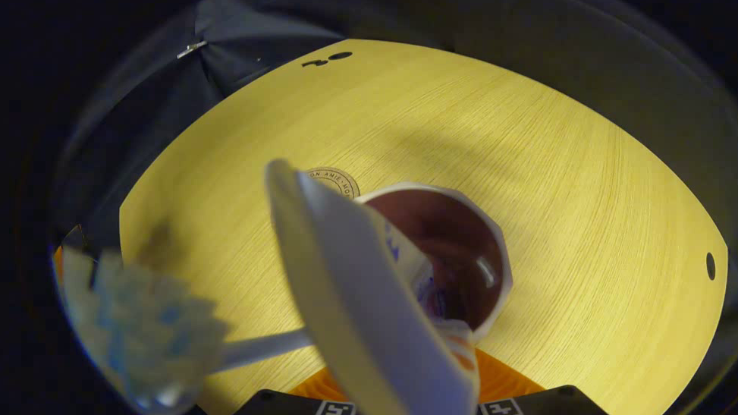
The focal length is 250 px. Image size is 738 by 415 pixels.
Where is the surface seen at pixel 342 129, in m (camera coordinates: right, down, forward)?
(-0.034, -0.107, 0.284)

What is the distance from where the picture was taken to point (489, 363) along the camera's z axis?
0.280 ft

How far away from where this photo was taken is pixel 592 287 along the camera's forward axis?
0.14 metres

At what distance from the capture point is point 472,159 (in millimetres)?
226

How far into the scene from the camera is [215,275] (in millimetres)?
215

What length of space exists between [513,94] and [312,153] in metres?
0.29

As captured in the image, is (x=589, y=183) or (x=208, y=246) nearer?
(x=589, y=183)

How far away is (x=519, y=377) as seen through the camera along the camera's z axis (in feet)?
0.22

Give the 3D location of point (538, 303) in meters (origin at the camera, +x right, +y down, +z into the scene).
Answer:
(0.130, 0.083, 0.144)

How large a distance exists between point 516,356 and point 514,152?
0.22 m

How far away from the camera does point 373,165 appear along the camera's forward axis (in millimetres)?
243

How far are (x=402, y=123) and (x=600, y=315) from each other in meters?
0.31

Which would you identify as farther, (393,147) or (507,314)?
(393,147)

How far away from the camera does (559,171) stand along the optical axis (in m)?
0.20

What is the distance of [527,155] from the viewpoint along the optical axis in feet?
0.72

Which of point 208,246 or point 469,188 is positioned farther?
point 208,246

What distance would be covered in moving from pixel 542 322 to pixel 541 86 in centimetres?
40.3

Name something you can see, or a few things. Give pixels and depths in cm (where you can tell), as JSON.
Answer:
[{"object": "toothbrush", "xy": [143, 334]}, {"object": "coaster", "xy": [337, 179], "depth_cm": 24.3}, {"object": "cup", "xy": [482, 257]}, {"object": "toothpaste tube", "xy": [371, 319]}]
